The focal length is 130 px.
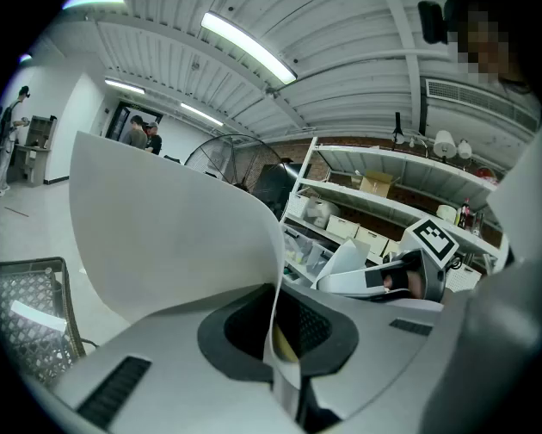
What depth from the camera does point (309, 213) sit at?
4.105 feet

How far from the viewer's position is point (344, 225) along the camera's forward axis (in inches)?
39.54

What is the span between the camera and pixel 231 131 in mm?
3715

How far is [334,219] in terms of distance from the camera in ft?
3.549

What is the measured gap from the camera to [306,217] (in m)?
1.288

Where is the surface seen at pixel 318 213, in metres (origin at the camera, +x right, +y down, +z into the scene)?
(0.458, -0.038, 1.204)

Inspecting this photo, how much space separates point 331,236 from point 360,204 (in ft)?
1.546

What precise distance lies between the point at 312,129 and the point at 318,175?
97.4 cm

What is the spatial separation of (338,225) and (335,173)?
3.726 ft

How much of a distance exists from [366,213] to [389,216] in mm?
373

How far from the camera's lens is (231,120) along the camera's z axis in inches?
129.38

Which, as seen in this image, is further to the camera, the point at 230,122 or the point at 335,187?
the point at 230,122

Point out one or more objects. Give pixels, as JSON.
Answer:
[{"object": "sheet", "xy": [166, 228]}]

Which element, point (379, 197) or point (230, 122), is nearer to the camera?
point (379, 197)

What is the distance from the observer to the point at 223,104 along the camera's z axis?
2624 millimetres

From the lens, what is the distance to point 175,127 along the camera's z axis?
11.978ft

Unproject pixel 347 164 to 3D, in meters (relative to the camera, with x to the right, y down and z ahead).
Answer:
(0.962, -0.658, 1.432)
